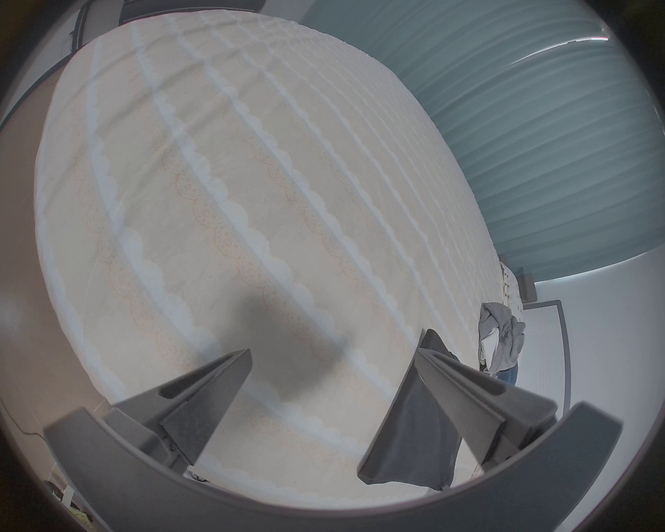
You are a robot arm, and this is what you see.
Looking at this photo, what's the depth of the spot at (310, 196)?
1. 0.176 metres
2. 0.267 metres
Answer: 1
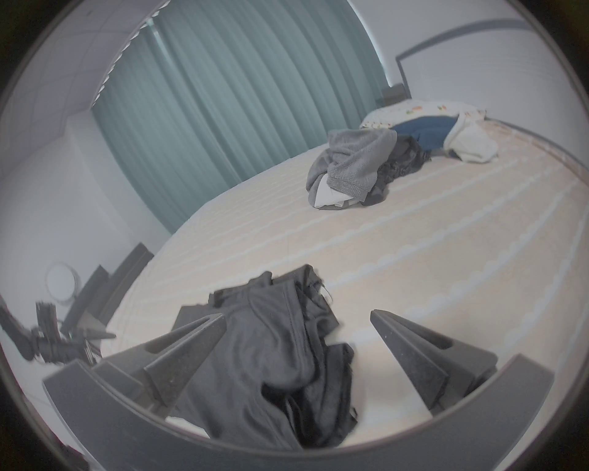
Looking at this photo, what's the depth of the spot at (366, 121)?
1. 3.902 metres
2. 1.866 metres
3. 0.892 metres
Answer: 3
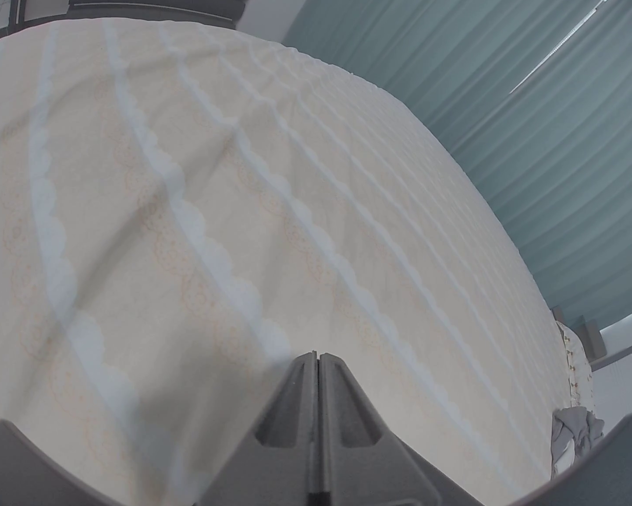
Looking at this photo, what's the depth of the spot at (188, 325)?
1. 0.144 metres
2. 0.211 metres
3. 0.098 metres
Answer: 3
